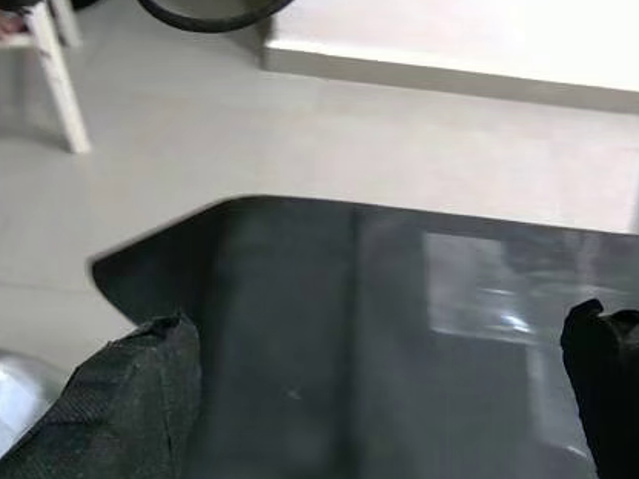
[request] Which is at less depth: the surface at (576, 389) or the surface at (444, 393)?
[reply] surface at (576, 389)
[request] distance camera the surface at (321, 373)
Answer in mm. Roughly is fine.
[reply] 250
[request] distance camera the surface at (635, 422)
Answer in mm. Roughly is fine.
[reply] 77
